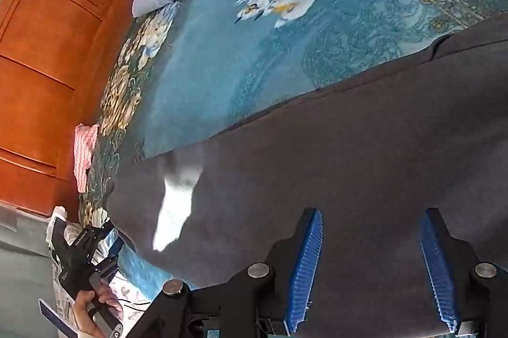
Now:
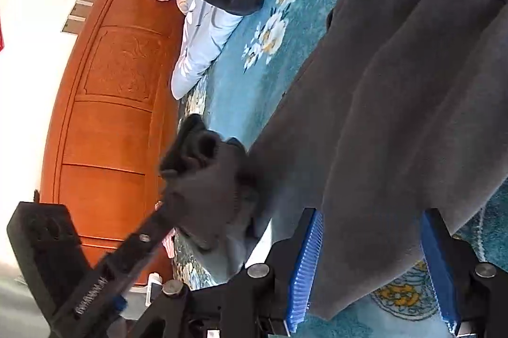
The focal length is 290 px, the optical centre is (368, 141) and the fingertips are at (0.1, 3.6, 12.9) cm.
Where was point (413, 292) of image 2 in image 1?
[430, 333]
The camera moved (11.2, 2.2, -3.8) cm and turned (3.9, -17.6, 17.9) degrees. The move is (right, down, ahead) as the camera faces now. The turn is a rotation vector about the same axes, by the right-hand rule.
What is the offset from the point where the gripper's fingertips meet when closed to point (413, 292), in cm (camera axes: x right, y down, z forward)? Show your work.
In image 1: (430, 333)
Lens distortion: too large to triangulate
Depth ≈ 18.2 cm
Right of the camera ≈ 3.2 cm
Down from the camera ≈ 10.6 cm
From the fingertips = (right, down, depth) - fingertips = (3.2, 10.6, 18.2) - (0.1, 3.6, 12.9) = (3.1, 7.0, 5.3) cm
If I closed now, would that point be between the fingertips? no
